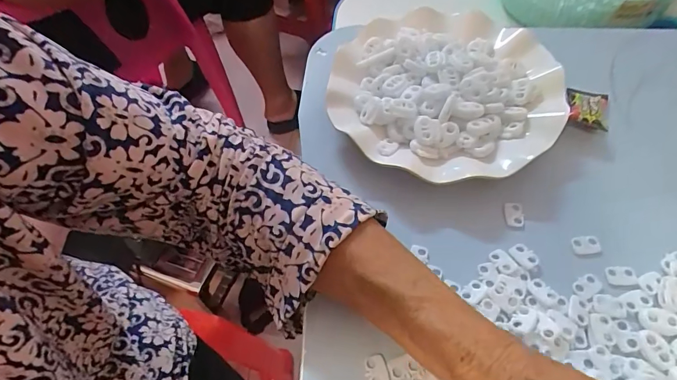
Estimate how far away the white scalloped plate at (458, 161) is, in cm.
33.8
